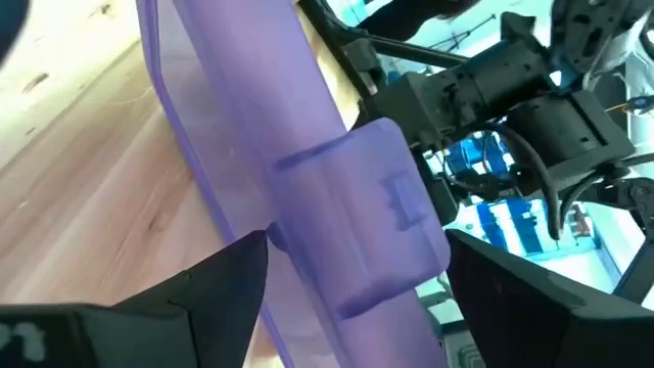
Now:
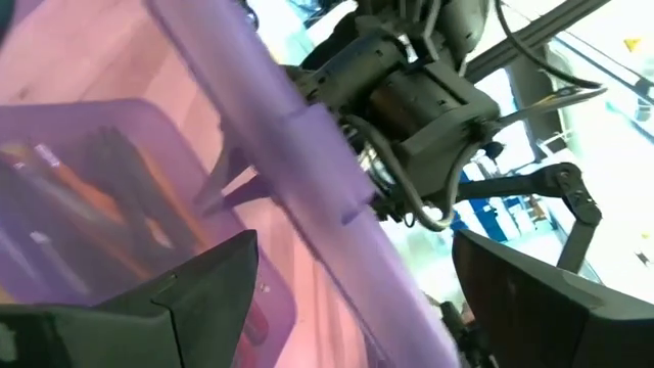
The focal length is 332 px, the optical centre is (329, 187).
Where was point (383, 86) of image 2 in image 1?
moved
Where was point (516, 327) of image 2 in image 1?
on the gripper
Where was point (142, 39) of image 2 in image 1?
out of view
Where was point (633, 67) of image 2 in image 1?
out of view
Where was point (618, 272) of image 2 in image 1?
out of view
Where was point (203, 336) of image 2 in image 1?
on the gripper
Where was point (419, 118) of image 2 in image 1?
moved
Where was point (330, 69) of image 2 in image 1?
moved
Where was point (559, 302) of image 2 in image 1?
on the gripper
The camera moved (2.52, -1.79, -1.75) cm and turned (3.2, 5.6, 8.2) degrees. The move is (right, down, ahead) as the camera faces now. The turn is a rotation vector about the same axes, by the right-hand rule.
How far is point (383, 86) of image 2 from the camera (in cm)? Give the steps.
Match in image 1: it moved, so can't triangulate
Estimated depth: about 23.1 cm
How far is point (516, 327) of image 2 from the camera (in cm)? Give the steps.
Match in image 1: it moves with the camera, so can't triangulate
Estimated depth: about 7.7 cm
